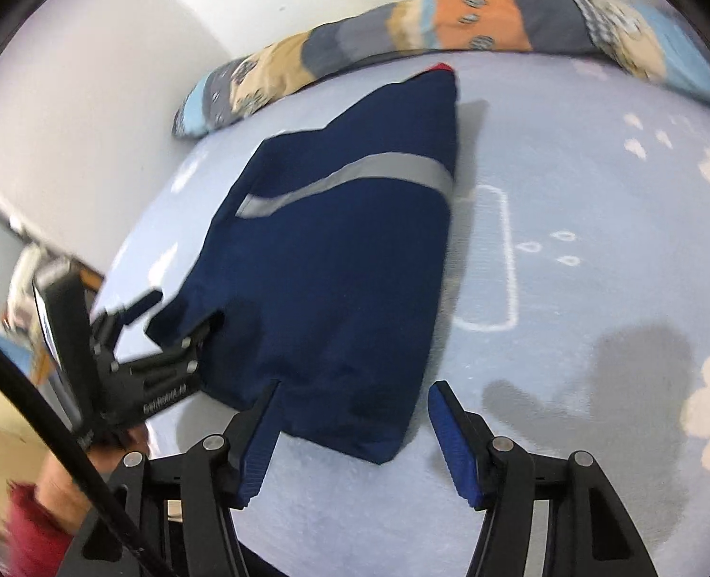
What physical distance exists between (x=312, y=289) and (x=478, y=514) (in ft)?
0.614

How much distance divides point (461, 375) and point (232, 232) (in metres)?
0.251

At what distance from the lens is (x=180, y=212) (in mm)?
584

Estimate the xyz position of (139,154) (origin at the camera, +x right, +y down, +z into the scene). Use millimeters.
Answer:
(-746, -484, 730)

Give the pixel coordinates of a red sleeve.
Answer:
(37,528)

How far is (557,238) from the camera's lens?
0.184m

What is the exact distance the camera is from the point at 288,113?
1.830 ft

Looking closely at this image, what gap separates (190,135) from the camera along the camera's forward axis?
831mm

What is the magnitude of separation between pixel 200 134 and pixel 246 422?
3.569ft

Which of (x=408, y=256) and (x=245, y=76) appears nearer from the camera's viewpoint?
(x=408, y=256)

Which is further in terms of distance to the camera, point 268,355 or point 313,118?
point 313,118

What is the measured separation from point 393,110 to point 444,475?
304 millimetres

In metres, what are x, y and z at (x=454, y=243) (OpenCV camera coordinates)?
(0.080, -0.037, 0.224)

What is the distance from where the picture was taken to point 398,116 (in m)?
0.236

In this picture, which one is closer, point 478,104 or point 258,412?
point 258,412

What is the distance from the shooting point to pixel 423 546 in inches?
5.04

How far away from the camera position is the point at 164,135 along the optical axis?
796 mm

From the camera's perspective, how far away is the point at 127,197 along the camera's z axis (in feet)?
2.376
